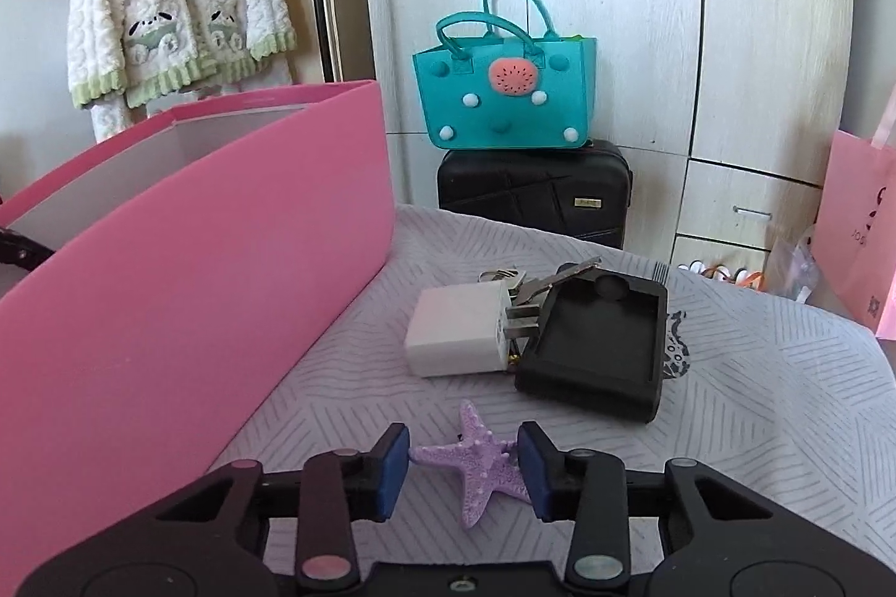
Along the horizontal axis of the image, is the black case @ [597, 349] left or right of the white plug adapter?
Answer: right
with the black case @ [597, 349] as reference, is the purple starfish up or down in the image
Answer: down
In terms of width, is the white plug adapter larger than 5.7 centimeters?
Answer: no
